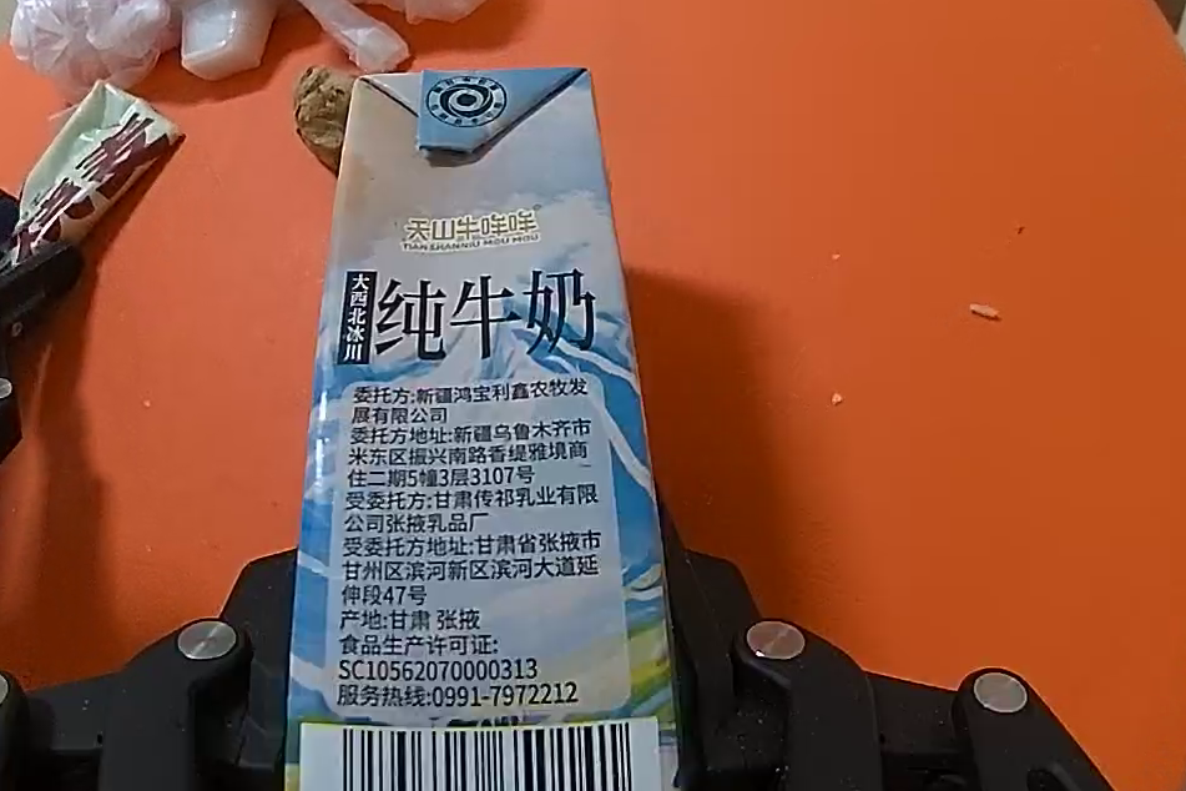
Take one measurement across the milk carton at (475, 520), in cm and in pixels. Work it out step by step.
True size ≈ 3.9 cm
Endpoints: (301, 526), (657, 515)
Size in the image = √((657 − 301)² + (526 − 515)²) = 356 px
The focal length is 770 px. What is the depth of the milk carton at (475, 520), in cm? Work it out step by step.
Distance from the camera = focal length × true size / size in the image = 770 × 3.9 / 356 = 8.4 cm
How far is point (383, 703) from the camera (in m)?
0.07
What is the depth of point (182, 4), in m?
0.24
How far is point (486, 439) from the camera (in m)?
0.09
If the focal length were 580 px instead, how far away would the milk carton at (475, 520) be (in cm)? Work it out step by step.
Distance from the camera = focal length × true size / size in the image = 580 × 3.9 / 356 = 6.4 cm
